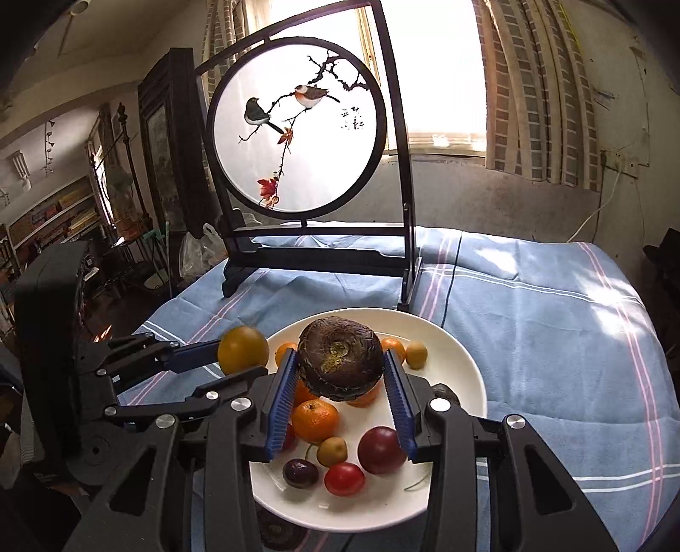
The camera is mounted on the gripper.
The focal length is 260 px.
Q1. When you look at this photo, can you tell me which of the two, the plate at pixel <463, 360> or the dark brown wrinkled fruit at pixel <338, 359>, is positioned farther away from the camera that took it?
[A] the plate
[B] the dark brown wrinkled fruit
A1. A

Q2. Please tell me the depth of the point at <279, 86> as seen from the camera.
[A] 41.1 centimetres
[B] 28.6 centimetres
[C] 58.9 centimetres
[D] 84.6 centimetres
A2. B

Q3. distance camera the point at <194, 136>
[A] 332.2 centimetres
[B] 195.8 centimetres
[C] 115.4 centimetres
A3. C

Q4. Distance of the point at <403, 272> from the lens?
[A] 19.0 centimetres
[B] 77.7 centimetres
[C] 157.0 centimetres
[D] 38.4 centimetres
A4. D

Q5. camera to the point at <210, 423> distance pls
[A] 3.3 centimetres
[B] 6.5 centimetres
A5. B

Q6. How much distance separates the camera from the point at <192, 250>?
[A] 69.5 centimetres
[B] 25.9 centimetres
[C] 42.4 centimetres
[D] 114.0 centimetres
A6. D

